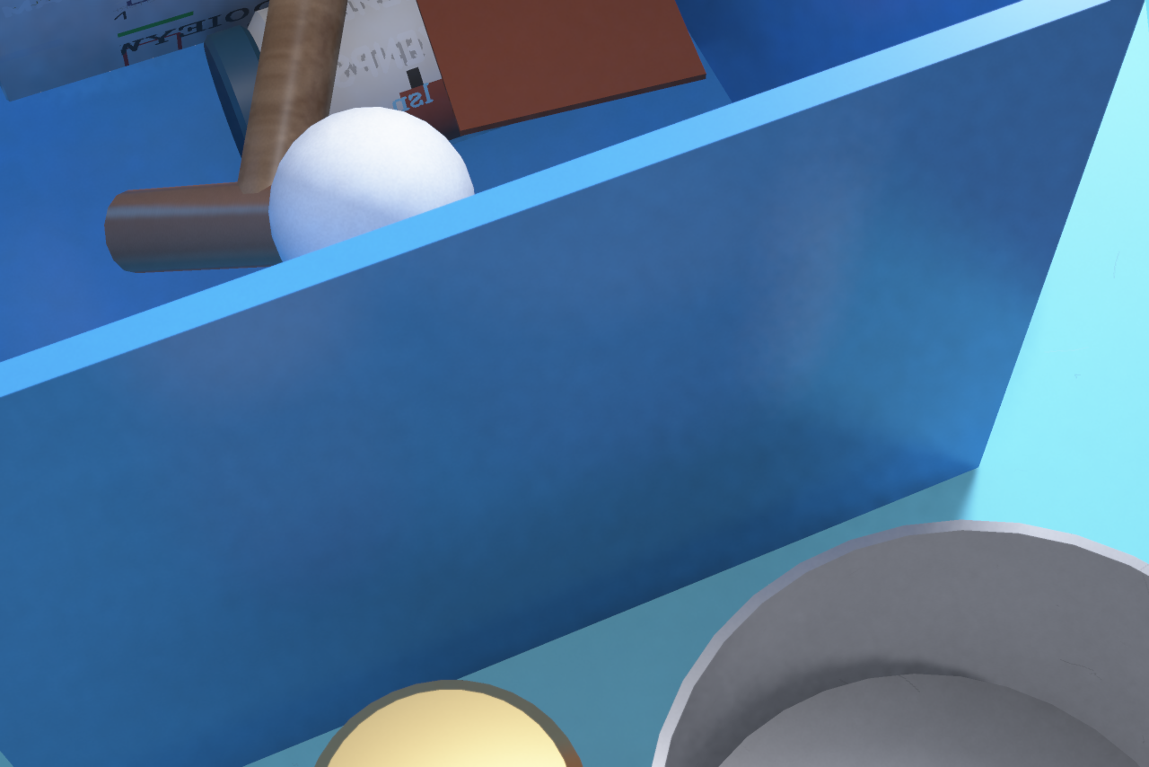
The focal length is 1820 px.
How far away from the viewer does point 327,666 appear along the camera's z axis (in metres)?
0.507

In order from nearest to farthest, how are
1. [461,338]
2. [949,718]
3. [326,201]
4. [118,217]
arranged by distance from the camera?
[461,338]
[326,201]
[949,718]
[118,217]

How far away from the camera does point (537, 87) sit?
58.1 centimetres

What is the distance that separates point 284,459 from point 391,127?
11.6 cm

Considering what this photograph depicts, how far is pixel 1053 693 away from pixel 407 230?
27.0cm

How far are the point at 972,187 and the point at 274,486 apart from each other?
7.07 inches

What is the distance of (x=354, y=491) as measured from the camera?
0.434m

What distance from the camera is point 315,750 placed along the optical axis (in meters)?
0.541

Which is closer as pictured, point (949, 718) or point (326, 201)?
point (326, 201)

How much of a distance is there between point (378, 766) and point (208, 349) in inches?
4.26

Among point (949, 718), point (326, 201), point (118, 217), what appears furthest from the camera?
point (118, 217)

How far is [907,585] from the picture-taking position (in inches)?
19.43

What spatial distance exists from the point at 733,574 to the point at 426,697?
171 mm

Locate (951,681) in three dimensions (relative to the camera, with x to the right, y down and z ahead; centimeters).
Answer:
(11.3, 8.9, 54.4)

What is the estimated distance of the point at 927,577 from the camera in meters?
0.491

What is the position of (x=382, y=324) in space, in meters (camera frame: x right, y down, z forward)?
(-0.040, -0.012, 0.382)

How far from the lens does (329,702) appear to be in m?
0.528

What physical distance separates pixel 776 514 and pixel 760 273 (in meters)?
0.138

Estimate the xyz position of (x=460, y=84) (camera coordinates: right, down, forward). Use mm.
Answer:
(-36, -95, 581)

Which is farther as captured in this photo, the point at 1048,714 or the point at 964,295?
the point at 1048,714

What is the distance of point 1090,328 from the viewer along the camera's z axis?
2.009ft

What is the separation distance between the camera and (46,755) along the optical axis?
48.1 centimetres

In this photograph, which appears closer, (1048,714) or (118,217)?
(1048,714)
